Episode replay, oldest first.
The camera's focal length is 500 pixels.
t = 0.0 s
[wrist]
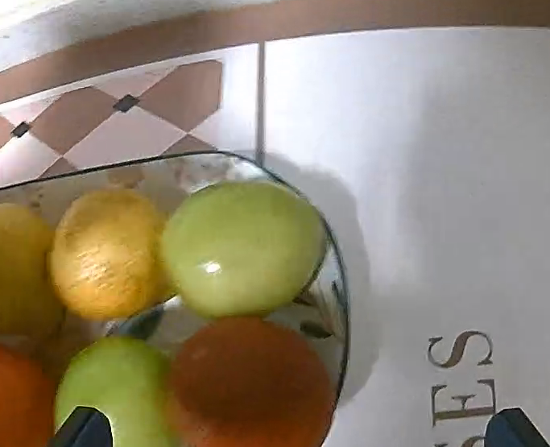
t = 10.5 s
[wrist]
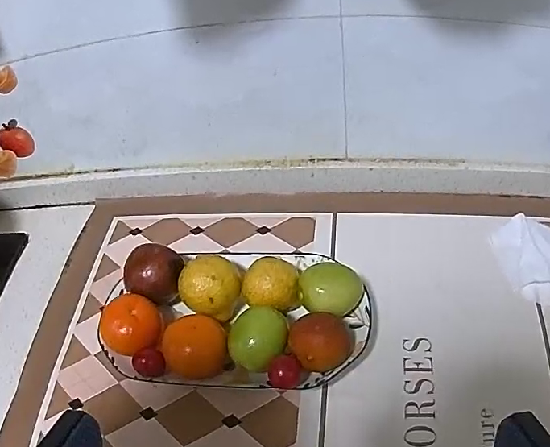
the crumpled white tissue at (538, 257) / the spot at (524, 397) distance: 168 millimetres
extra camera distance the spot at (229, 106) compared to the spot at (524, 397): 160 millimetres
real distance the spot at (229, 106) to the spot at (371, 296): 262 millimetres
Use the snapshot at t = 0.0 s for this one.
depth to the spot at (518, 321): 193 millimetres
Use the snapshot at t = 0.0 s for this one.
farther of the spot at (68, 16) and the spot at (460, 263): The spot at (68, 16)
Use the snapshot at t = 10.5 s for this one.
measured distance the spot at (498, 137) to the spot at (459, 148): 49 millimetres
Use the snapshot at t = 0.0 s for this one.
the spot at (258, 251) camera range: 168 millimetres
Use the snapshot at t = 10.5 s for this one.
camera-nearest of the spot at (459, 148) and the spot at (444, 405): The spot at (444, 405)
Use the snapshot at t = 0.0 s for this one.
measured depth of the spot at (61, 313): 218 millimetres
